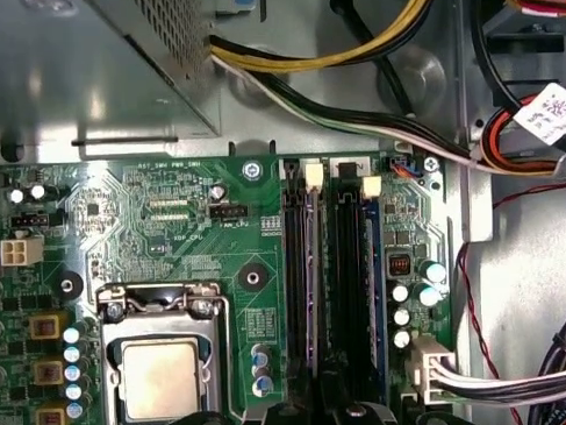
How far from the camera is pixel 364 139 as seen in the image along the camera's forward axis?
19.4 centimetres

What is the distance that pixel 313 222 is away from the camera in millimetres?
178

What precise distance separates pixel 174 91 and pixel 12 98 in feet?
0.13

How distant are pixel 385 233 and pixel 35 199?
0.14m

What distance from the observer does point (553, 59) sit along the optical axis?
7.65 inches

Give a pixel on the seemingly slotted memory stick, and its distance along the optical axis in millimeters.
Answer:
(346, 263), 180 millimeters

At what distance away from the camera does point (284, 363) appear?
188mm

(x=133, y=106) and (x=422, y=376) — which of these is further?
(x=422, y=376)

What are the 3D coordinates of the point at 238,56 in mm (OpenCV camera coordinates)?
(-16, -57, 168)

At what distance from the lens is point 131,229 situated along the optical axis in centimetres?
18.7

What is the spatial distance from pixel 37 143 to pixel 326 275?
13.2 centimetres

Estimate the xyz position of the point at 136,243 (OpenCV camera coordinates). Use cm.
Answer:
(-5.9, 1.3, 18.7)

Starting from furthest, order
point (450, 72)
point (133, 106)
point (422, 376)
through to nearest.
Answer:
1. point (450, 72)
2. point (422, 376)
3. point (133, 106)

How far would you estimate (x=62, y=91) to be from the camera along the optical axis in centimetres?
10.5

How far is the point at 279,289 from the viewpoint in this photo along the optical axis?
18.9 cm

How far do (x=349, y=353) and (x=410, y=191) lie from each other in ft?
0.23

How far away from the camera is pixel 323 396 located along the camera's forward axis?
4.81 inches
